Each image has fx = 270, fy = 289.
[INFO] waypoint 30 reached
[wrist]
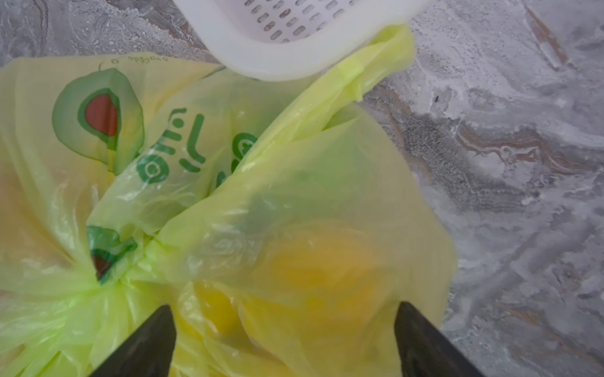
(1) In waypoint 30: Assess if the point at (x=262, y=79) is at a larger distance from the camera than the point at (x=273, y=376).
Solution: no
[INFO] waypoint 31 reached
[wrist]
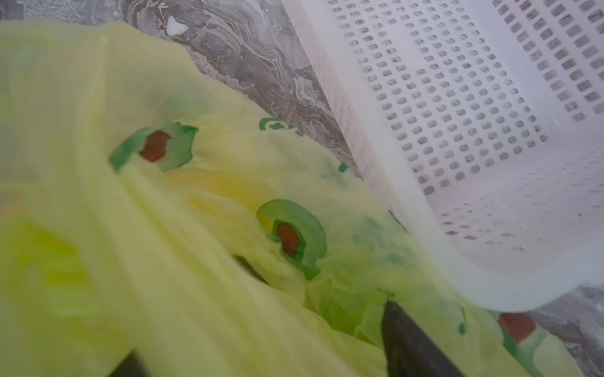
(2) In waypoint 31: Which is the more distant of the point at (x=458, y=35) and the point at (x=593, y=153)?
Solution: the point at (x=458, y=35)
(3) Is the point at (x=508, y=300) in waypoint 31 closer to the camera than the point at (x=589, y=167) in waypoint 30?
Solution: yes
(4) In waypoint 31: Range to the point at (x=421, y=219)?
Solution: about 11.8 cm
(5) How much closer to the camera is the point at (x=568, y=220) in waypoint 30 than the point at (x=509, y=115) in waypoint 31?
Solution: 7.3 cm
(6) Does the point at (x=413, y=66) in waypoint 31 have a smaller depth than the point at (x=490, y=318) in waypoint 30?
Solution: no
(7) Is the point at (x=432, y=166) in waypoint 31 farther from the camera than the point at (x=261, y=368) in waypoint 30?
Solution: yes
